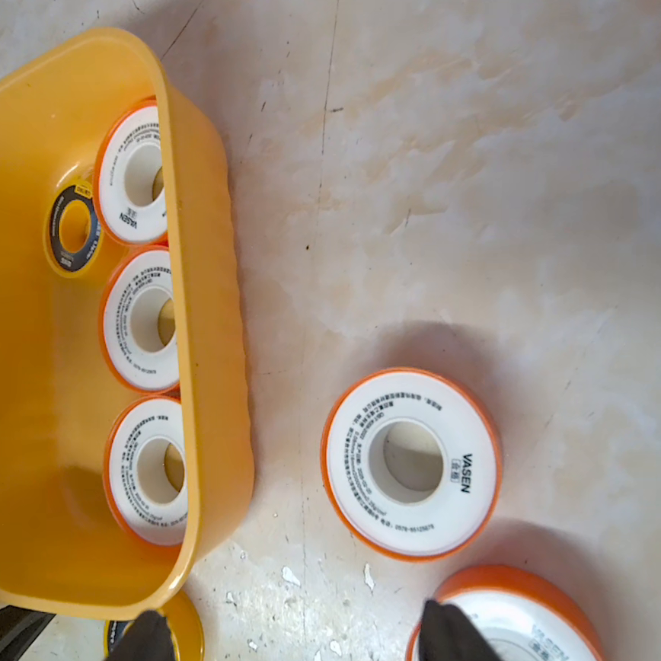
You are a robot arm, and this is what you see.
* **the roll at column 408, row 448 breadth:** 2.8 inches
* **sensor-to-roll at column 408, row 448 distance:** 9.0 inches
